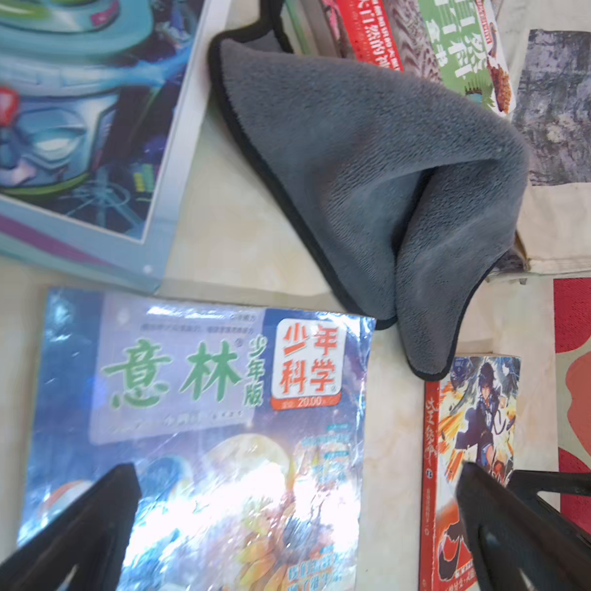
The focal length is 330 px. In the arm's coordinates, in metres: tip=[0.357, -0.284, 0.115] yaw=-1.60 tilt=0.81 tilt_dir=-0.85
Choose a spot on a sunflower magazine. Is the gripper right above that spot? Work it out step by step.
Sunflower magazine: pixel (199, 408)
Where the gripper would land: (184, 402)
Error right in the image ≈ 0.008 m
Error up in the image ≈ -0.004 m
Image right, in the arm's axes = (cos(yaw), sin(yaw)) = (cos(-1.60), sin(-1.60)) = (-0.029, -1.000)
Image up, in the arm's axes = (-sin(yaw), cos(yaw)) = (1.000, -0.029)
Move = error right × image right + error up × image up = 0.008 × (-0.029, -1.000) + (-0.004) × (1.000, -0.029) = (-0.004, -0.008) m
New position = tip + move = (0.357, -0.284) + (-0.004, -0.008) = (0.353, -0.292) m
Length of the move = √((-0.004)² + (-0.008)²) = 0.009 m
Lined up (within 0.02 m)? 0.009 < 0.02, so yes
